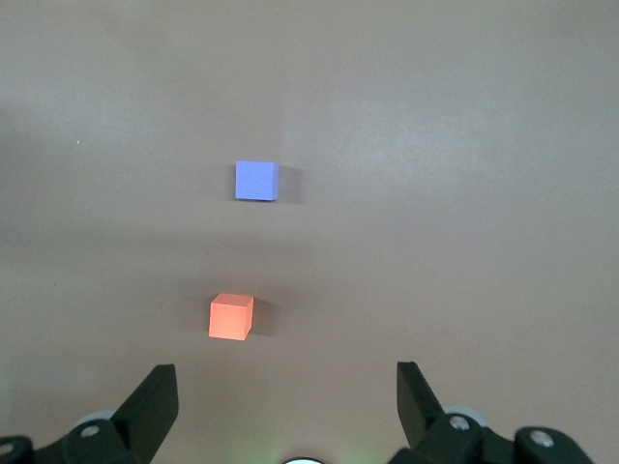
(1) Toward the small sky-blue matte foam cube seen at column 256, row 176, does the orange block seen at column 230, row 309 need to move up or down in the image?
Solution: up
(2) Is the small sky-blue matte foam cube seen at column 256, row 176 too big across to fit between gripper fingers set to 1 inch?
Solution: yes
